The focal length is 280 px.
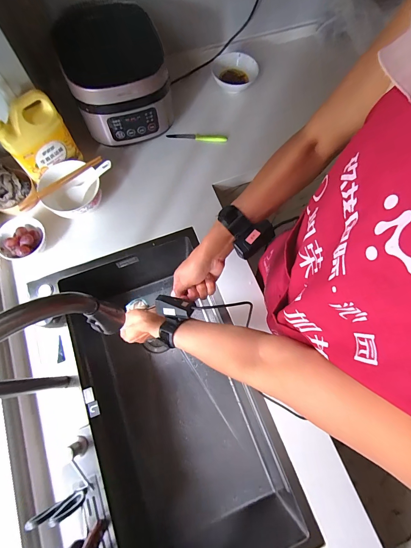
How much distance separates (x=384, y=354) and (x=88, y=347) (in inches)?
33.54

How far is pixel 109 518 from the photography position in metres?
0.571

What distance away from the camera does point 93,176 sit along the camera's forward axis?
74.0cm

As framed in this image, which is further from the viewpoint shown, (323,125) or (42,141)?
(42,141)

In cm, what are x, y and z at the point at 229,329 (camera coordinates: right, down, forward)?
(3.7, 8.8, 44.1)

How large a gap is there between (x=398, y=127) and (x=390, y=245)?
0.094m

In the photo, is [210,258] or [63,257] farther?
[63,257]

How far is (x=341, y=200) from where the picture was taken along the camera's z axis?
26.0cm

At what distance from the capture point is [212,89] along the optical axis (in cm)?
88.8

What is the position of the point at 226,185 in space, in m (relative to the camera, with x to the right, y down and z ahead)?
(0.065, -0.271, 0.857)

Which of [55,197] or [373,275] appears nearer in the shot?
[373,275]

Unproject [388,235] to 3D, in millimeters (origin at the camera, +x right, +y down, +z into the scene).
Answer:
(122, -26, 185)

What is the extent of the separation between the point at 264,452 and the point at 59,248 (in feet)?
2.623

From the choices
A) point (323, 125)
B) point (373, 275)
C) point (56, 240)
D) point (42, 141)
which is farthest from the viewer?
point (56, 240)

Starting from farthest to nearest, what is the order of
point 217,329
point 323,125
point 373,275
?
1. point 217,329
2. point 323,125
3. point 373,275

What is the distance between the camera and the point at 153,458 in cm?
81.9

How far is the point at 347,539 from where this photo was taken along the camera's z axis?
0.569m

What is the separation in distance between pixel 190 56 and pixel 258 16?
286 millimetres

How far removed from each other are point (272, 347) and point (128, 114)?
67.5 cm

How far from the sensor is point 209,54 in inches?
38.20

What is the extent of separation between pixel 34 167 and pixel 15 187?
7.9 cm

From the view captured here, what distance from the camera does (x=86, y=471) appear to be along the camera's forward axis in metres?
0.582

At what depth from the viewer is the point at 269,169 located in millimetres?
443
